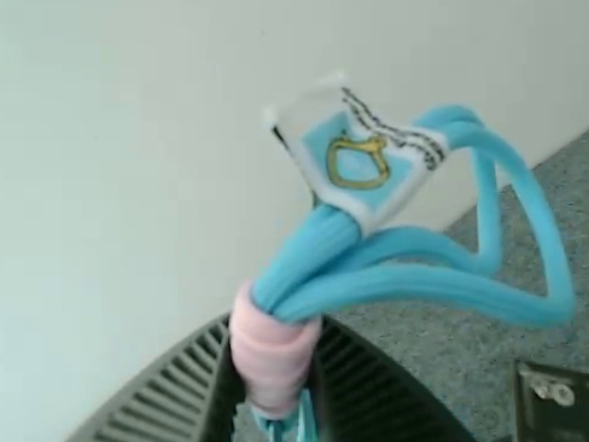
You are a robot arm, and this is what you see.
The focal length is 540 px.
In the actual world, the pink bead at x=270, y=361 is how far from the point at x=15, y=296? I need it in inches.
I get 18.0 inches.
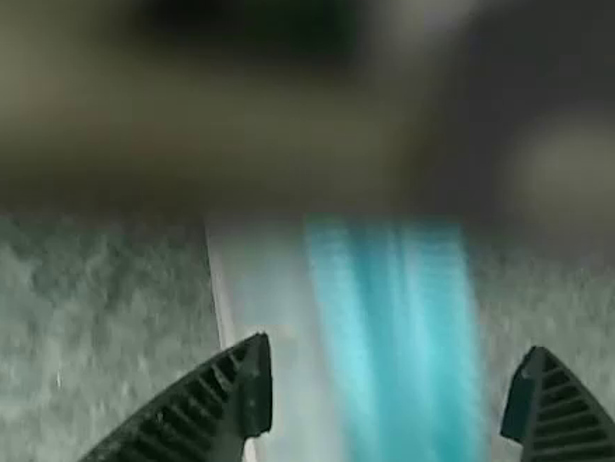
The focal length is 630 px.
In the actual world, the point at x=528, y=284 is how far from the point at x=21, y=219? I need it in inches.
I get 6.4 inches.
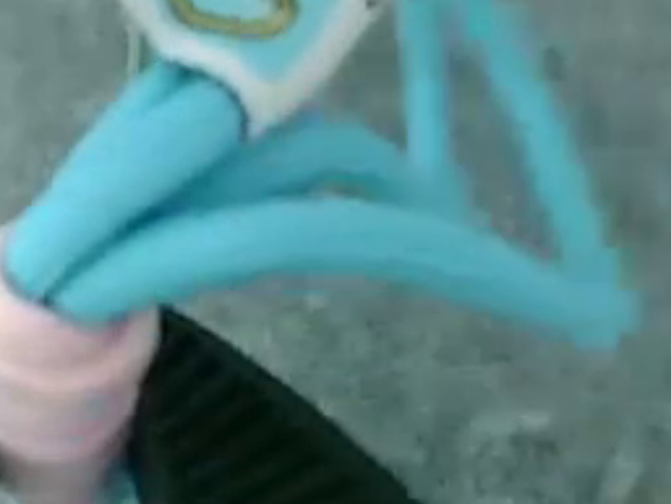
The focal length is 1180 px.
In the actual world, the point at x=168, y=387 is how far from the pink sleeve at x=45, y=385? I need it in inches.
I get 0.6 inches.
